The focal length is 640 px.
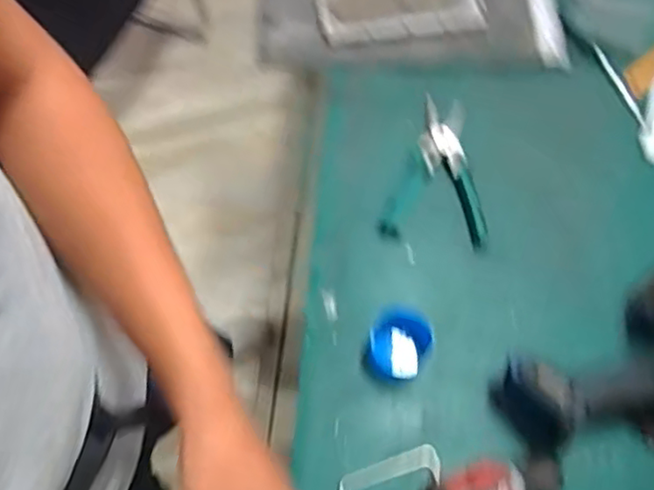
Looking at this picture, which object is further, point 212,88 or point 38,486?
point 212,88

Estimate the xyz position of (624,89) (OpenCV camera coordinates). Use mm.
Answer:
(407, -213, 873)

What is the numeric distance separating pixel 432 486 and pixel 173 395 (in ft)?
1.18

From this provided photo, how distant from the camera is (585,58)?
911 millimetres

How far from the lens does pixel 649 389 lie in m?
0.67

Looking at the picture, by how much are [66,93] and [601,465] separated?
2.047ft

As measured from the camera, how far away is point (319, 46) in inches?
34.85

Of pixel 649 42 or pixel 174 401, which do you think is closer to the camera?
pixel 174 401

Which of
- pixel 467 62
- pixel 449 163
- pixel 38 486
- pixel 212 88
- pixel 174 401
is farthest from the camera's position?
pixel 212 88

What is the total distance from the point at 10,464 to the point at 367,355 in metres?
0.43

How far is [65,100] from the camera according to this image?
1.211 feet

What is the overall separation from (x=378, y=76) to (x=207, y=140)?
3.311ft

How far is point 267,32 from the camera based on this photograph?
0.89m

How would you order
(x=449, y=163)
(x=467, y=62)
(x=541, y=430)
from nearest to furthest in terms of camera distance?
(x=541, y=430)
(x=449, y=163)
(x=467, y=62)

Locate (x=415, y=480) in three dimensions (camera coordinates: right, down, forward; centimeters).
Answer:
(9.0, 24.0, 65.0)

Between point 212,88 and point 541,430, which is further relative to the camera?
point 212,88

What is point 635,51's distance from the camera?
894mm

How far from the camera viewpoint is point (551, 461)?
2.065ft

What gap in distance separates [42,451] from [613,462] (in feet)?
1.88

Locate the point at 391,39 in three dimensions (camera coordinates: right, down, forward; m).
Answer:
(0.090, -0.286, 0.889)

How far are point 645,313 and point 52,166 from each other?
0.63 meters

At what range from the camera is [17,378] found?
31.2 cm

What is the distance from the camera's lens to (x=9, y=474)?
1.042 feet
